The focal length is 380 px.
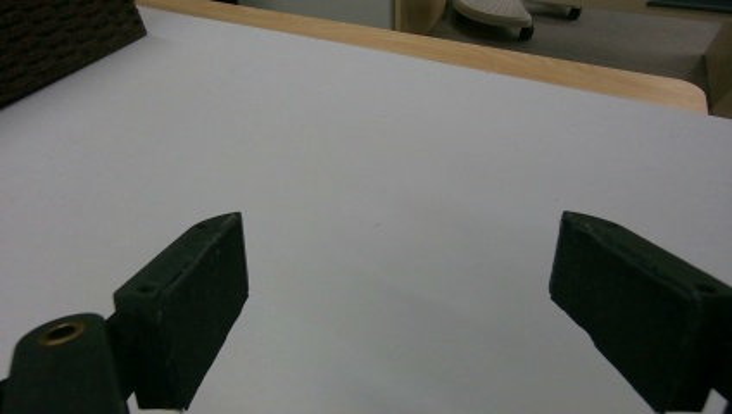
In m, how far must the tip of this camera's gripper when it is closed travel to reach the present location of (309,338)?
0.113

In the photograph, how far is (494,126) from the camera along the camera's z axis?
12.18 inches

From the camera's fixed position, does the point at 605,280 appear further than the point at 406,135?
No

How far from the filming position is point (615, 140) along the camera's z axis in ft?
0.951

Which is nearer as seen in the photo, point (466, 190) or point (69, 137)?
point (466, 190)

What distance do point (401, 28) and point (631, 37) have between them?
999 millimetres

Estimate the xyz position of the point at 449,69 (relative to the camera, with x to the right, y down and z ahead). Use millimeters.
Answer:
(84, -137, 375)

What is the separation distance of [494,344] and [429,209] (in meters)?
0.096

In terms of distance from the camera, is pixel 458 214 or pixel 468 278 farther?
pixel 458 214

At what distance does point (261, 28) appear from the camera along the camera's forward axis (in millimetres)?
504

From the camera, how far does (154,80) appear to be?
393mm

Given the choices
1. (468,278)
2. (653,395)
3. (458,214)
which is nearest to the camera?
(653,395)

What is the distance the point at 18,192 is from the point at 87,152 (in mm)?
55

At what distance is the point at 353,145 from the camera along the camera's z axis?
0.304 m

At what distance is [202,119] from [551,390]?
1.088 ft

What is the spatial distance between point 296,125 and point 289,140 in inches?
0.86

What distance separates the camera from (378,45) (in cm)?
45.5

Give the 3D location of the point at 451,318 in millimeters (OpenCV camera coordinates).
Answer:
(46, 60, 201)

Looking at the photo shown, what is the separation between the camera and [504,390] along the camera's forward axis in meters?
0.175

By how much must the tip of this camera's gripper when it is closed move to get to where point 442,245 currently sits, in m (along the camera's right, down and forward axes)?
(0.039, 0.018, 0.121)

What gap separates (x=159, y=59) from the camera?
0.425 m

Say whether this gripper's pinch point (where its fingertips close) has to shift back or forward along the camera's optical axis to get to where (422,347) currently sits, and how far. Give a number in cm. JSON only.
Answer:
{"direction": "forward", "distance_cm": 7.9}

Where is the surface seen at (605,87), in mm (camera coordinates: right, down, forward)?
(241, -120, 374)

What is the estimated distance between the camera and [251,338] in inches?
7.84

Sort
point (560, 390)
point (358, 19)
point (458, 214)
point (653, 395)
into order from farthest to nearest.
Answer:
point (358, 19) > point (458, 214) > point (560, 390) > point (653, 395)

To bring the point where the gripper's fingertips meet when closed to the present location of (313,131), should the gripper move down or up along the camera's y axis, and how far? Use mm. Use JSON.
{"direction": "up", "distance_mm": 70}

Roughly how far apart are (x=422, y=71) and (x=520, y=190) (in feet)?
0.583
